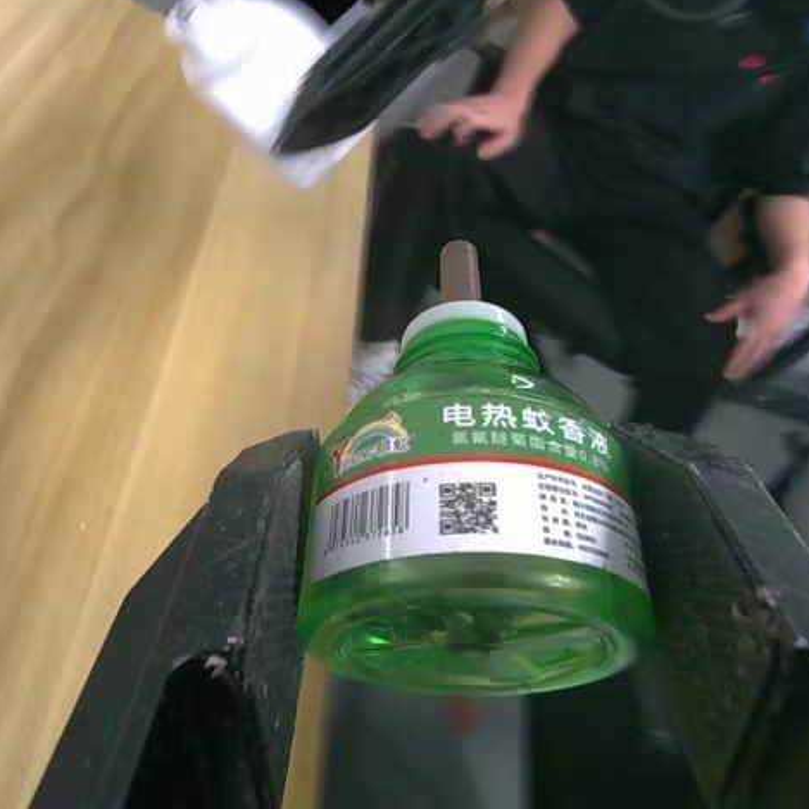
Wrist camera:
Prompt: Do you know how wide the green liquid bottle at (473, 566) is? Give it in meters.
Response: 0.037

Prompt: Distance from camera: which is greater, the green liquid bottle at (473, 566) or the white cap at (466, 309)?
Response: white cap

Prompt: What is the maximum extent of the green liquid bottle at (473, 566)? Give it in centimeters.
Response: 5.6

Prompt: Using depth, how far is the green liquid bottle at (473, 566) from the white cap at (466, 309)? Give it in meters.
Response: 0.049

